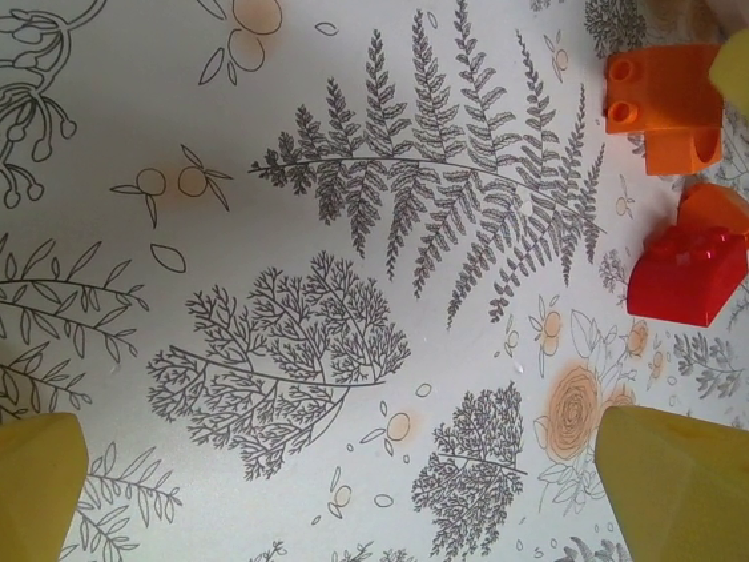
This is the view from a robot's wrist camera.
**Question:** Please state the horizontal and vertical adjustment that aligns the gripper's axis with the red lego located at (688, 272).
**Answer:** Right by 14.9cm, then down by 3.4cm.

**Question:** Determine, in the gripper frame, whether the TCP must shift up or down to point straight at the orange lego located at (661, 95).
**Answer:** Up.

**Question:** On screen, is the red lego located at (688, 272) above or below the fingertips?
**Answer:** Above.

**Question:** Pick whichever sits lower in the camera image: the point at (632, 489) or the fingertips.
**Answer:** The point at (632, 489).

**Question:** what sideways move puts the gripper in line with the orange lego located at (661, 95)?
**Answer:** Right by 12.7cm.

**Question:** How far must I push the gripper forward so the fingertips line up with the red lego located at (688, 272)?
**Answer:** 12.1cm.

